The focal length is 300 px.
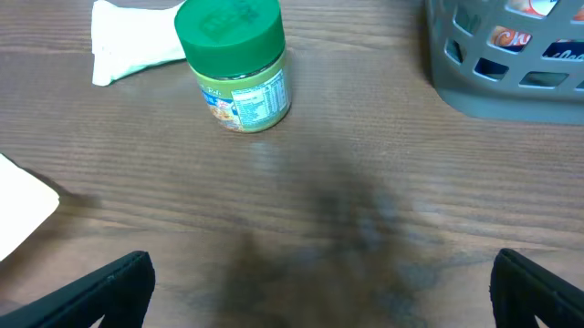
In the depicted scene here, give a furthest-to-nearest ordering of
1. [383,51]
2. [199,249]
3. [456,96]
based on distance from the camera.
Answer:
[383,51] → [456,96] → [199,249]

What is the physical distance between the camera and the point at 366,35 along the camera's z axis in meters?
0.289

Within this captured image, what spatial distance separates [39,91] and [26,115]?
3.0 centimetres

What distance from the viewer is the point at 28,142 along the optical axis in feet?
0.810

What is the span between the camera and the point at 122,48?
27.2cm

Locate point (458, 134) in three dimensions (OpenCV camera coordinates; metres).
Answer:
(0.124, -0.023, 0.223)

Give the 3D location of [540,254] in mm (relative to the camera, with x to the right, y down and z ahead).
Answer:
(147, 54, 174)

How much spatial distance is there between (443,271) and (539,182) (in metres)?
0.096

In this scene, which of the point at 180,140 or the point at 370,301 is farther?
the point at 180,140

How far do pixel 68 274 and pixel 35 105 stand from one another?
177mm

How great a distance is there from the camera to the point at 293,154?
0.733 feet

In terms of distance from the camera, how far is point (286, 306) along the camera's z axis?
0.558ft

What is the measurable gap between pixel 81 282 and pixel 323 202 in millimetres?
150

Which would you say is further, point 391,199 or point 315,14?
point 315,14

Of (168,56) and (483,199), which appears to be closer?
(483,199)

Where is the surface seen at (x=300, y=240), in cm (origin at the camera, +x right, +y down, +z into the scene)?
(0.4, 4.8, 18.9)

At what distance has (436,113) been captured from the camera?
23.4cm

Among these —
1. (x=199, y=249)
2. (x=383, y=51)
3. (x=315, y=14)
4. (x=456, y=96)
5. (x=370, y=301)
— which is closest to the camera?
(x=370, y=301)

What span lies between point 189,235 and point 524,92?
0.234 metres

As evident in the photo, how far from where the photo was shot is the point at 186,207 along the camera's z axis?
0.207 metres

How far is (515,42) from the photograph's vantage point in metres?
0.164

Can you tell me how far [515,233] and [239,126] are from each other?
0.198 meters

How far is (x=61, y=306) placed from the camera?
0.199ft
